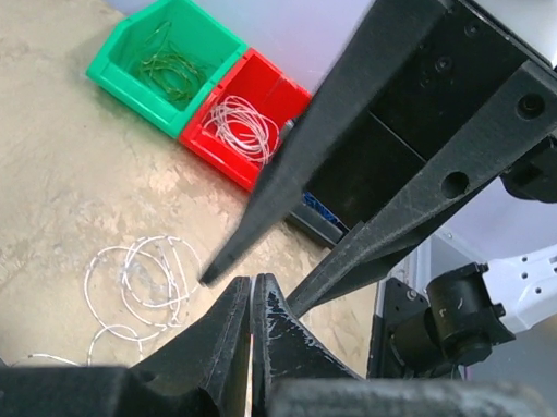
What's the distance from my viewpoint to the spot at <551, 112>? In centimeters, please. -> I'd say 13.6 centimeters.
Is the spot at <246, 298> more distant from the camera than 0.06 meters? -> yes
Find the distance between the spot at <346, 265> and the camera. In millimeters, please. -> Its depth is about 153 millimeters.
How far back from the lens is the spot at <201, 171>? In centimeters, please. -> Around 55.9 centimeters.
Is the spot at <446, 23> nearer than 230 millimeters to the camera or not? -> yes
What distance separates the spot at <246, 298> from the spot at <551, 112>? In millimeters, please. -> Roughly 103 millimeters.
